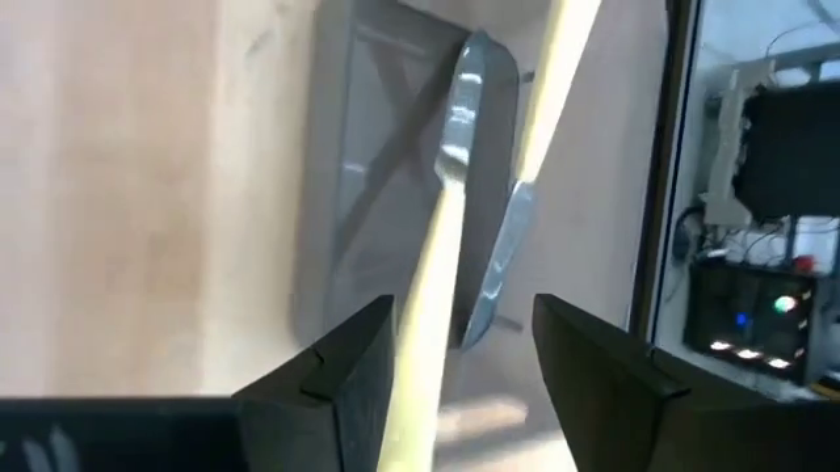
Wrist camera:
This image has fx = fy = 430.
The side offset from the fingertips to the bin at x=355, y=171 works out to 42mm to the left.
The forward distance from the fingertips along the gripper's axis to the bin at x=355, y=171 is 100mm.
